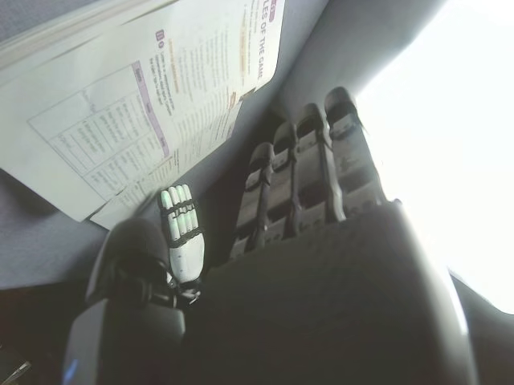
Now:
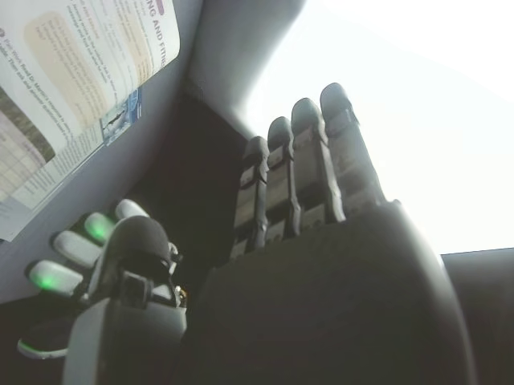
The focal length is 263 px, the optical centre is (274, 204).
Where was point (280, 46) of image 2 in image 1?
[383, 72]
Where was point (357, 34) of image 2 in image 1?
[474, 65]
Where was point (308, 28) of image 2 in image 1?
[418, 56]
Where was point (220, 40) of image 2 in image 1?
[321, 63]
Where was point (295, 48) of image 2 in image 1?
[399, 75]
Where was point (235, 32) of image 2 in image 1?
[338, 56]
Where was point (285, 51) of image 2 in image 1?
[387, 77]
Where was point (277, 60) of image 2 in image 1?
[376, 85]
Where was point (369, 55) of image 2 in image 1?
[483, 88]
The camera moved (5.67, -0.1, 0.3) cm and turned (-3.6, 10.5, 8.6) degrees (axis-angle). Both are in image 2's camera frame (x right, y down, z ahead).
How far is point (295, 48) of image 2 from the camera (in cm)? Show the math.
Same point in image 1: (399, 75)
Lens distortion: small
Without the rotation = (399, 75) rotated by (3.6, -10.5, -8.6) degrees = (327, 49)
Shift in x = 327 - 295 = 32 px
Pixels from centre = 327 - 274 = 53 px
Depth = (focal length * move right - pixels from centre * move ahead) / shift = (263 * 5.67 - 53 * 0.3) / 32 = (1491.21 - 15.9) / 32 = 1475.31 / 32 = 46.1 cm
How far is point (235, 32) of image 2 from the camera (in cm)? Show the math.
Same point in image 1: (338, 56)
Lens distortion: small
Without the rotation = (338, 56) rotated by (3.6, -10.5, -8.6) degrees = (266, 32)
Shift in x = 266 - 235 = 31 px
Pixels from centre = 266 - 274 = -8 px
Depth = (focal length * move right - pixels from centre * move ahead) / shift = (263 * 5.67 - (-8) * 0.3) / 31 = (1491.21 - (-2.4)) / 31 = 1493.61 / 31 = 48.2 cm
